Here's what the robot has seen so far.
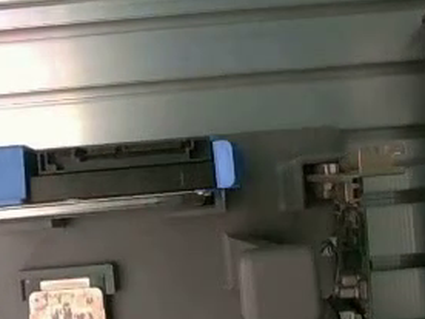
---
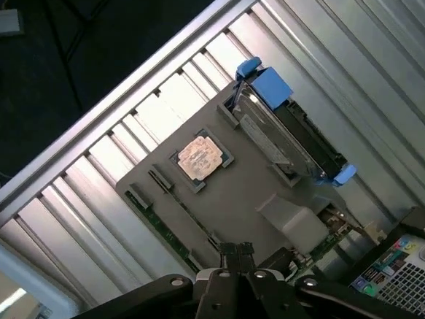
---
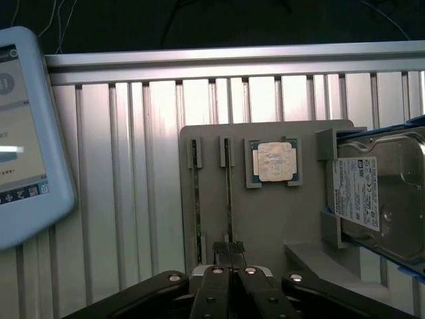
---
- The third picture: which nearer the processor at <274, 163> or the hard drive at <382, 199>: the hard drive
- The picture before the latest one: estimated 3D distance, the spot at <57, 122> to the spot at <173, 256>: 1.034 meters
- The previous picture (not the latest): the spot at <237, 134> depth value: 0.359 meters
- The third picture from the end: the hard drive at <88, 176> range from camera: 0.213 meters
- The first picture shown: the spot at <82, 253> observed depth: 0.353 meters
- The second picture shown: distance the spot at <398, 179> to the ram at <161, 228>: 0.311 meters
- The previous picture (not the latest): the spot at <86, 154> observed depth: 0.371 meters
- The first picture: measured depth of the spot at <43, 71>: 0.368 meters
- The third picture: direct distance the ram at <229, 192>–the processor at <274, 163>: 0.060 meters
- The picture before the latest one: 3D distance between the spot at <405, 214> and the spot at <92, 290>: 0.414 meters
